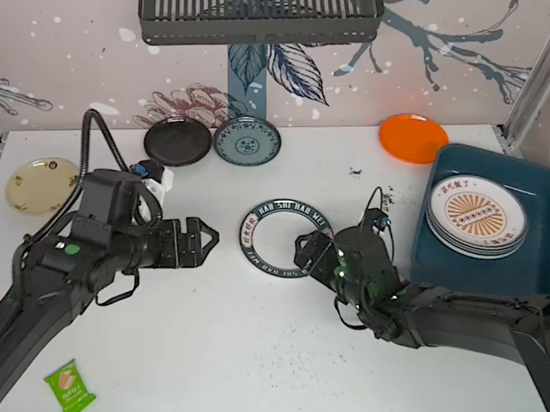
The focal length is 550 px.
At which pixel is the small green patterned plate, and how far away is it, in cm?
(242, 139), 121.1 cm
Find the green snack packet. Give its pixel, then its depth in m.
(66, 381), 0.861 m
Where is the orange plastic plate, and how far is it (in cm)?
(417, 139), 120.5 cm
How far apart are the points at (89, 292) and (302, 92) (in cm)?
76.6
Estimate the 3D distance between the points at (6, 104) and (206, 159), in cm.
46.2
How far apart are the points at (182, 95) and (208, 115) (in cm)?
8.0
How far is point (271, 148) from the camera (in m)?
1.193
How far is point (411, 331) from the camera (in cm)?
67.1
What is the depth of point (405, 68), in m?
1.152
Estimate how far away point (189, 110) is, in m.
1.229
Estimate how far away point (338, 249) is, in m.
0.746
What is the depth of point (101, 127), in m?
0.712
